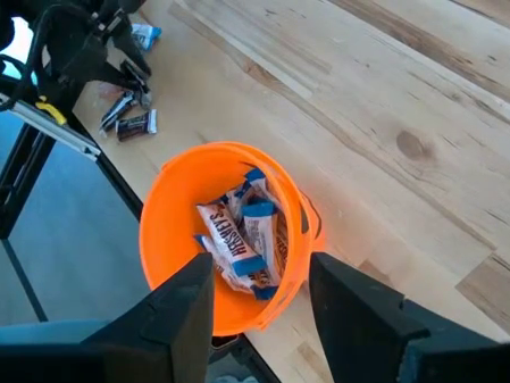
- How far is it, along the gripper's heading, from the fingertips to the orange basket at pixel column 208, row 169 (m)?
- roughly 0.226 m
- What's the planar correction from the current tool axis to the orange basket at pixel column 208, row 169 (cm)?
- left by 3.2 cm, down by 3.2 cm
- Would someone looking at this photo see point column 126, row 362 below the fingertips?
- yes
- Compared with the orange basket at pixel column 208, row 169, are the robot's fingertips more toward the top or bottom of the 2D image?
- bottom
